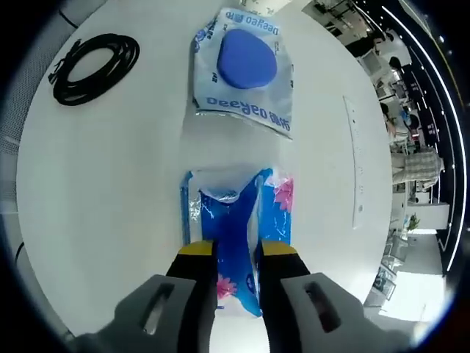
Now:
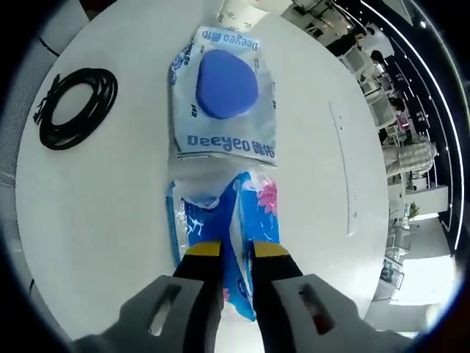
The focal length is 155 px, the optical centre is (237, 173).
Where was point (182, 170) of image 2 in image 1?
[197, 131]
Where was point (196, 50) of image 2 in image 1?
[219, 27]
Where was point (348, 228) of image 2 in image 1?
[353, 222]
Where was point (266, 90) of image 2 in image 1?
[285, 70]
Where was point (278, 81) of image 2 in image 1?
[296, 66]
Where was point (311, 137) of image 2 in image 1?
[324, 123]
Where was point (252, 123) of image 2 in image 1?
[270, 97]
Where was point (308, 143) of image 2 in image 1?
[321, 127]
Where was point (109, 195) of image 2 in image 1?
[117, 150]
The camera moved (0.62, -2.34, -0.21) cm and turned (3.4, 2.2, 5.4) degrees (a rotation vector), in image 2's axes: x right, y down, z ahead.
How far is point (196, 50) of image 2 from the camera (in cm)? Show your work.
In image 1: (219, 27)
Lens distortion: too large to triangulate
Depth ~ 15.0 cm
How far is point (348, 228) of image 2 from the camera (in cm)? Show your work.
In image 1: (353, 222)
Lens distortion: too large to triangulate
Depth ~ 24.5 cm
